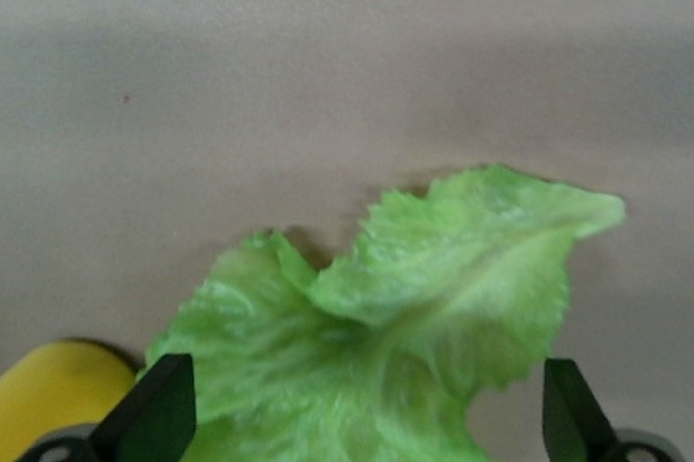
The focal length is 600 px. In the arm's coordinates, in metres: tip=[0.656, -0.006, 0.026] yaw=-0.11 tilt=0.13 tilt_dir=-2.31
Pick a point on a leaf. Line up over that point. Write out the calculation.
Leaf: pixel (379, 376)
Going straight down, the gripper lands at: (378, 352)
Error right in the picture: about 0.000 m
Error up in the picture: about -0.007 m
Picture right, in the arm's axes = (cos(yaw), sin(yaw)) = (cos(-0.11), sin(-0.11)) = (0.994, -0.110)
Picture up, in the arm's axes = (-sin(yaw), cos(yaw)) = (0.110, 0.994)
Move = error right * picture right + error up * picture up = 0.000 * (0.994, -0.110) + (-0.007) * (0.110, 0.994) = (-0.001, -0.007) m
Target = tip + move = (0.656, -0.006) + (-0.001, -0.007) = (0.655, -0.013) m
Distance to move = sqrt((-0.001)^2 + (-0.007)^2) = 0.007 m
Lined up before the move (within 0.02 m)? 0.007 < 0.02, so yes
